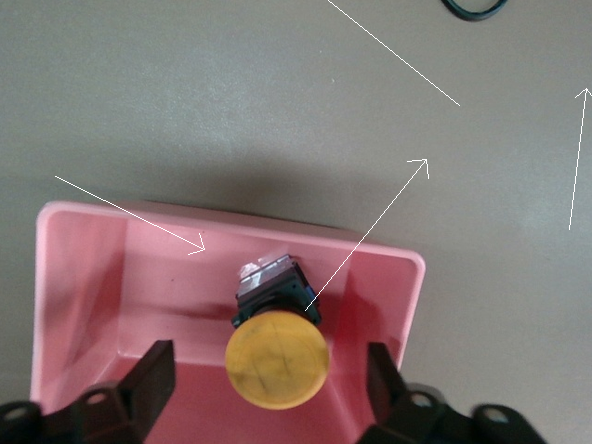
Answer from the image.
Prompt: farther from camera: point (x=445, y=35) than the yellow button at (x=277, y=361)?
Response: Yes.

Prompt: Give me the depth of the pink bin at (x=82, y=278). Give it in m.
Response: 0.149 metres.

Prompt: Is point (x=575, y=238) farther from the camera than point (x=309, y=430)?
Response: Yes.

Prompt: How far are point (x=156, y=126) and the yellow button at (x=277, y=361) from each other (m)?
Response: 0.134 metres.

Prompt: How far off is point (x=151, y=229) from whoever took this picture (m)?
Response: 0.196 metres.

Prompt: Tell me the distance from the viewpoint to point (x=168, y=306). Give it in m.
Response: 0.206 metres.

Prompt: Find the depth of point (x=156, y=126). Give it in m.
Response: 0.189 metres.

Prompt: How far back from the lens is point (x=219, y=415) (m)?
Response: 0.184 metres.

